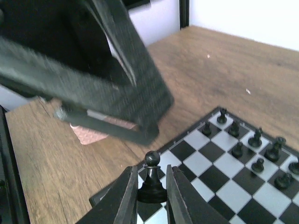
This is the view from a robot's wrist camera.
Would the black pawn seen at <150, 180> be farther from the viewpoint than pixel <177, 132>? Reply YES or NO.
NO
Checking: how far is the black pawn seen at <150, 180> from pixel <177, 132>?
About 26.4 cm.
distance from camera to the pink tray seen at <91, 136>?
35.0 cm, roughly.
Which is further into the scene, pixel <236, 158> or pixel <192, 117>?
Pixel <192, 117> is further away.
